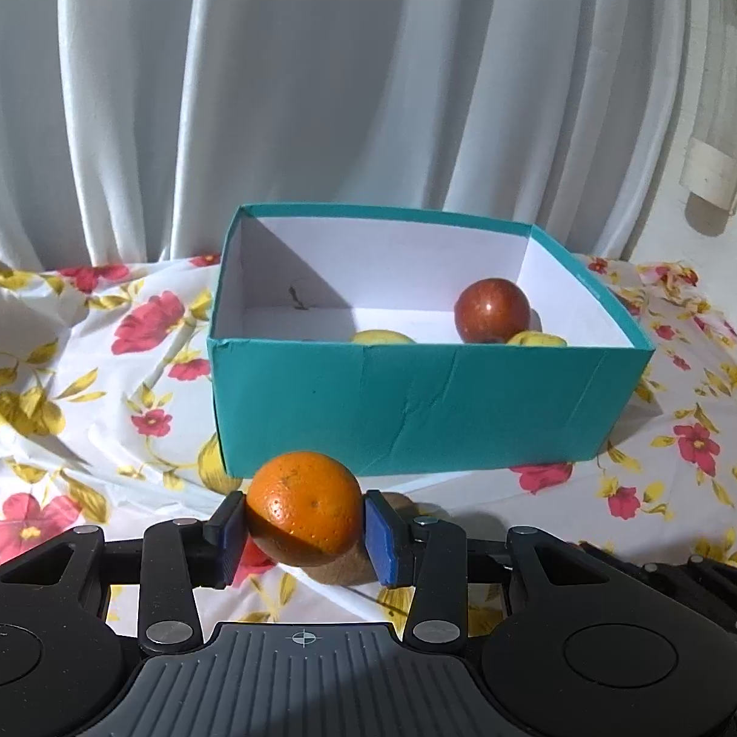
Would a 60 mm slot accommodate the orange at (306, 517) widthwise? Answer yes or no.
yes
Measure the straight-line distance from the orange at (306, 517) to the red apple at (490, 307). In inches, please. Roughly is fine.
It comes to 12 in.
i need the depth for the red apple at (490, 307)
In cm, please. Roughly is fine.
It's about 35 cm away.
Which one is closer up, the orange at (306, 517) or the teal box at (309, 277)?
The orange is closer to the camera.
